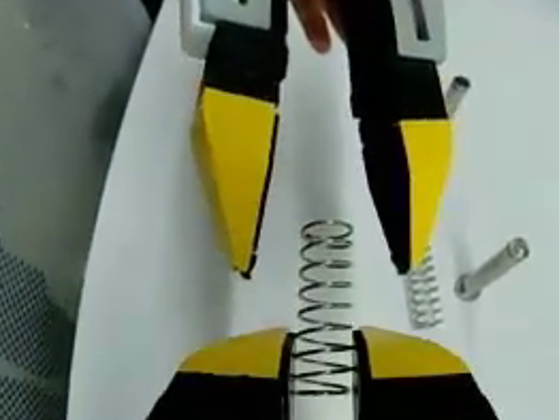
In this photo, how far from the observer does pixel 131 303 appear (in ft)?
0.727

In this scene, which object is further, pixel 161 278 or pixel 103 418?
pixel 161 278

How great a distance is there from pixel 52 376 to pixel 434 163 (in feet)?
0.736

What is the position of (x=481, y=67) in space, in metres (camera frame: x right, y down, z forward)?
(0.170, -0.117, 0.340)

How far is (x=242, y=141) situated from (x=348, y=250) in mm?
142

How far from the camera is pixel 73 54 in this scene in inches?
9.92

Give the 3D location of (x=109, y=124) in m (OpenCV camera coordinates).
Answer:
(-0.114, -0.054, 0.284)

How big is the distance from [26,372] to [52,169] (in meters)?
0.116

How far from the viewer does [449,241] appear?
0.844ft

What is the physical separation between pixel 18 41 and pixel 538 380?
35.0cm

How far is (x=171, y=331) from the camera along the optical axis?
0.218 metres

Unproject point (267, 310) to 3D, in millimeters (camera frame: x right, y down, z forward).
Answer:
(-6, 52, 229)

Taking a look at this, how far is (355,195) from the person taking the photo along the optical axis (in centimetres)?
26.7

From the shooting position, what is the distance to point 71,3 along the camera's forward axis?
0.244 m

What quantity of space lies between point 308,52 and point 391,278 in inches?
7.10

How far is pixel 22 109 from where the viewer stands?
218 millimetres

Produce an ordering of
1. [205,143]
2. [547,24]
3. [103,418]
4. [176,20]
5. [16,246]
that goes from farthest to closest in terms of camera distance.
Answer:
[547,24] > [176,20] > [16,246] > [103,418] > [205,143]

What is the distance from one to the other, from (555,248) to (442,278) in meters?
0.091

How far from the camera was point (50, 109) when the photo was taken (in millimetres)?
237

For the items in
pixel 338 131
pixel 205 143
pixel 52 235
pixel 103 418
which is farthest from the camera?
pixel 338 131

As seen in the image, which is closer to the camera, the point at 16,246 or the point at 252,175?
the point at 252,175

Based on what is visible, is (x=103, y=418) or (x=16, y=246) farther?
(x=16, y=246)

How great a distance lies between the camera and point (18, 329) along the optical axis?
0.679 ft
